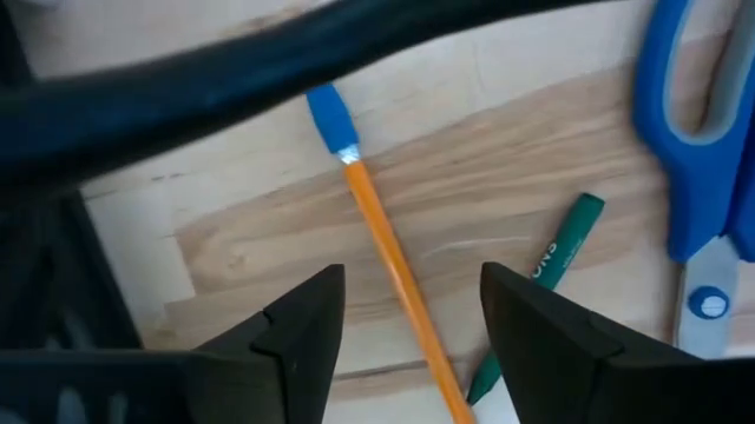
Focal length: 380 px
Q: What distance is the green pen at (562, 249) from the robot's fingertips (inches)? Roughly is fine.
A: ~2 in
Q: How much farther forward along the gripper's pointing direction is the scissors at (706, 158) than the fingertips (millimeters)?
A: ~17 mm
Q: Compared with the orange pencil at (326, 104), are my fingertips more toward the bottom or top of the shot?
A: Bottom
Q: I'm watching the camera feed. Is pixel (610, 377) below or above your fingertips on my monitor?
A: Below
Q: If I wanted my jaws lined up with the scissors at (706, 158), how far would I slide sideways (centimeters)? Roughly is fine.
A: Right by 9 cm
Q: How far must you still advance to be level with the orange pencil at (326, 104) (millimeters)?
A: ~30 mm
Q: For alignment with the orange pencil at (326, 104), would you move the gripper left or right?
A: Left
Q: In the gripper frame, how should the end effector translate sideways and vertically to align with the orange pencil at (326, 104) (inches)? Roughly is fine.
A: Left by 1 in, up by 2 in
